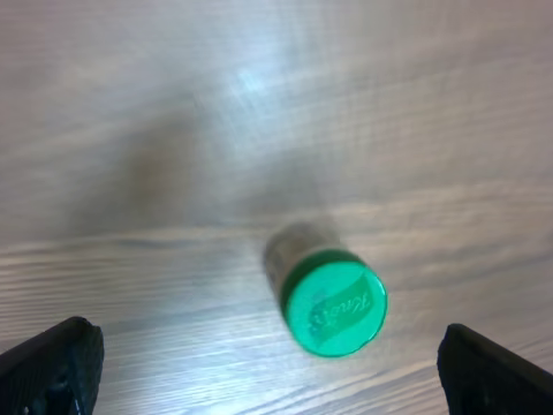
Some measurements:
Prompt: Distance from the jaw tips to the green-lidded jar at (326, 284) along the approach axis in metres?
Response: 0.107

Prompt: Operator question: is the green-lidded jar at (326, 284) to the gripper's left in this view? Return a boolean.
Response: false

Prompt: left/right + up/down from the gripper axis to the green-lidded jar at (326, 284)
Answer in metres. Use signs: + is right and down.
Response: [0.035, 0.064]

